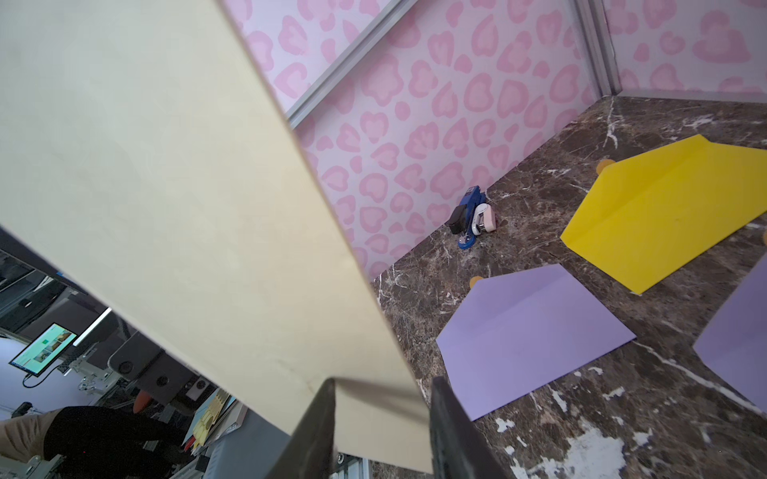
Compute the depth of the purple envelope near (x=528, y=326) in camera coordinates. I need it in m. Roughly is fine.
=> Approximately 0.37 metres
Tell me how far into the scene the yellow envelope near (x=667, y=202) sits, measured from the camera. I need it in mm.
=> Approximately 355 millimetres
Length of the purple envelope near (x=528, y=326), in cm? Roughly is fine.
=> Approximately 22 centimetres
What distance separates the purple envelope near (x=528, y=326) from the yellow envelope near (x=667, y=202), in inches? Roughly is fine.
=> Approximately 9 inches
